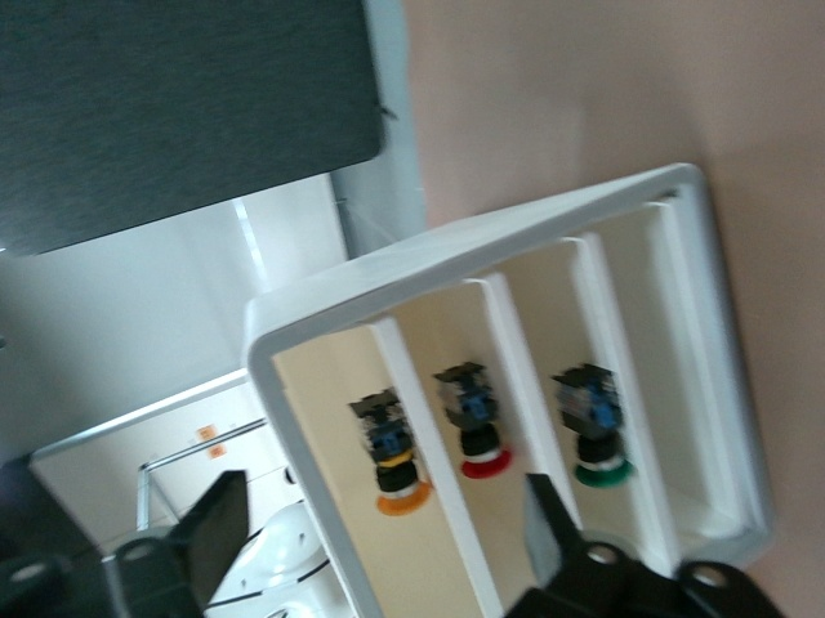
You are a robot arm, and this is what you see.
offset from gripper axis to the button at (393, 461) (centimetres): left by 0.5, then down by 4.6
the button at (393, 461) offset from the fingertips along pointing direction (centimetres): 15.4
